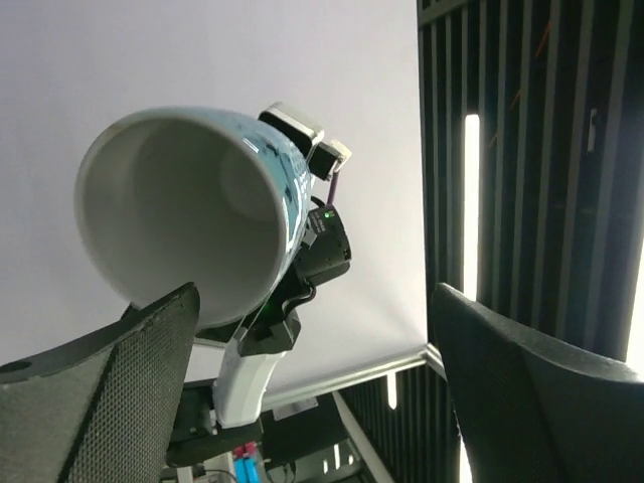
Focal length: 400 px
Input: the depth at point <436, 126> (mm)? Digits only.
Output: 2682
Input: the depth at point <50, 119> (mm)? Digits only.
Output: 634
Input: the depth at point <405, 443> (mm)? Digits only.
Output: 3536
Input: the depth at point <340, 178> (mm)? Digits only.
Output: 821
